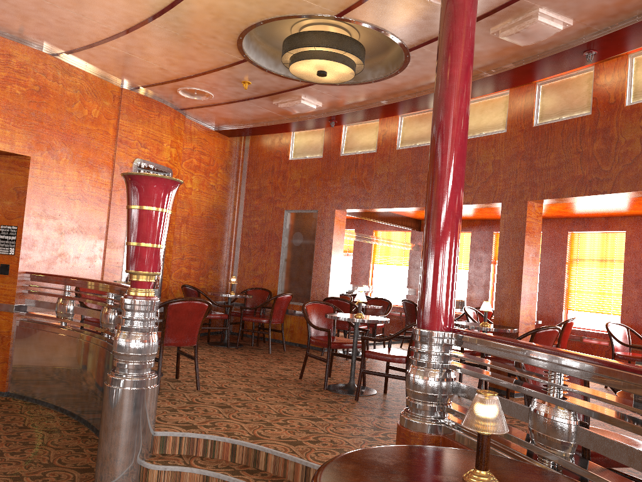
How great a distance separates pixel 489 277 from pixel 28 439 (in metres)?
7.13

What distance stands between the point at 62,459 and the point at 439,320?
9.70 ft

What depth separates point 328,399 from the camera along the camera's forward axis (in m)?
4.94

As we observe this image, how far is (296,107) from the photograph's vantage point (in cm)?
687

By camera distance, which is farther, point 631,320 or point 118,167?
point 631,320

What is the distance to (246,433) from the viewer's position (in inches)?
146

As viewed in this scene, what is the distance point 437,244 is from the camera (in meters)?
3.02

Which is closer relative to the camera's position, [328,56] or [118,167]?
[328,56]

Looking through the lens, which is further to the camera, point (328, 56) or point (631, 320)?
point (631, 320)

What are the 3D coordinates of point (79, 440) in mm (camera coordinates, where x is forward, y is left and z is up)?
(4498, 1950, -1548)

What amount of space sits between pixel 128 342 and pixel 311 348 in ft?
16.1

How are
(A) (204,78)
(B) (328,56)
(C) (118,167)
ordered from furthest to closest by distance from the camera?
(C) (118,167), (A) (204,78), (B) (328,56)

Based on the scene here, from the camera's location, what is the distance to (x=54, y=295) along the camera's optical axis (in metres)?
5.52

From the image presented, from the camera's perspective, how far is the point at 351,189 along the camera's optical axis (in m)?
7.91

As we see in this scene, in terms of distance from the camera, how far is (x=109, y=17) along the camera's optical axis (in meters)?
4.94

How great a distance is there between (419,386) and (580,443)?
36.8 inches

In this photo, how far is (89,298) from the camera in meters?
5.35

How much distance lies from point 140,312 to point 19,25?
3561mm

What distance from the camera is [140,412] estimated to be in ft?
11.1

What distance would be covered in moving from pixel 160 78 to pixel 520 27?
159 inches

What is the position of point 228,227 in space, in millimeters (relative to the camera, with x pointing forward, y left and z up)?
(9041, 1504, 345)

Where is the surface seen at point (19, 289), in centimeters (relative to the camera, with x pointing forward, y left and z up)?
(569, 308, -41)

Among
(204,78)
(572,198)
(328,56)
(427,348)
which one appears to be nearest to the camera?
(427,348)
